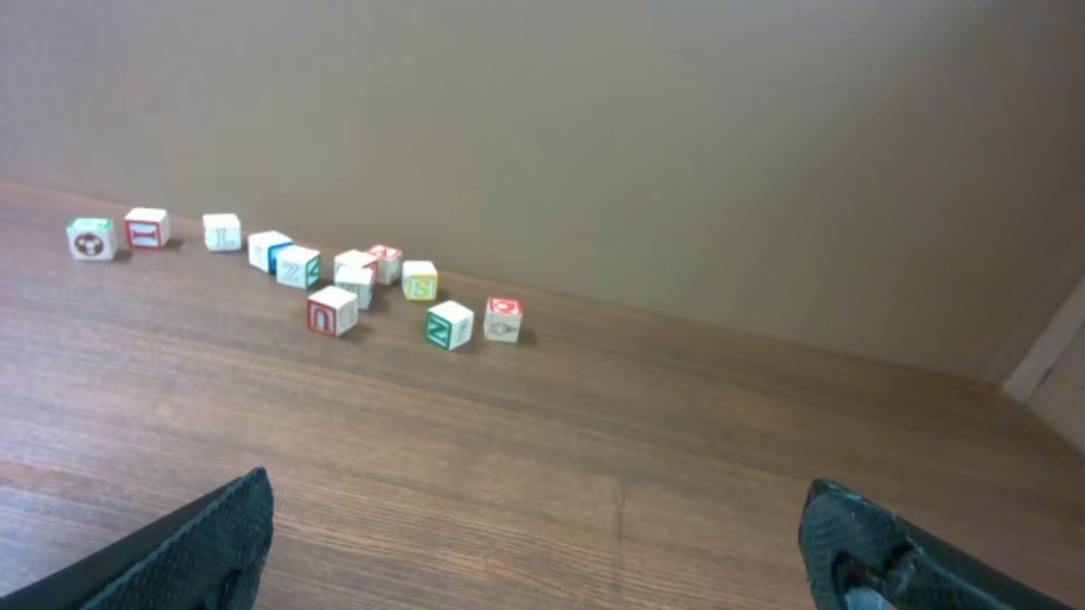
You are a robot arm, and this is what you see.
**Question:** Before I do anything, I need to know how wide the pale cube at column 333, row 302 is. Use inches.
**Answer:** 1.5 inches

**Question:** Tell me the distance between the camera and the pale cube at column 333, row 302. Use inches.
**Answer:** 17.9 inches

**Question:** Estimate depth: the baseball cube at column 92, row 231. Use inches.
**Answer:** 19.3 inches

